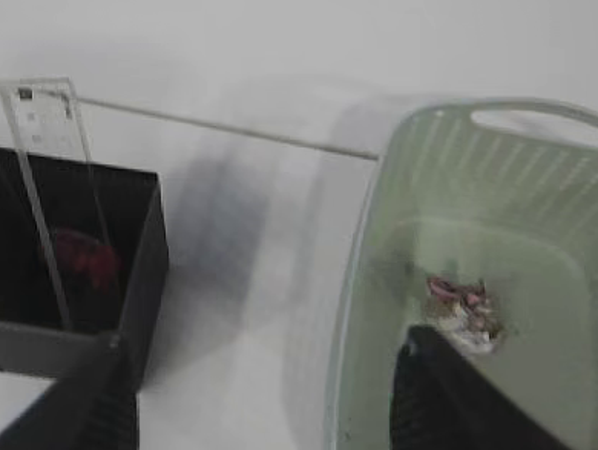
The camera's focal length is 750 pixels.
Would the gripper still be short of the basket at (591, 240) after advancing 13 centimeters in the direction it points? True or false?
Answer:
True
Determine the left-right offset of the basket at (591, 240) from the fingertips.
Answer:
Right: 17.8 centimeters
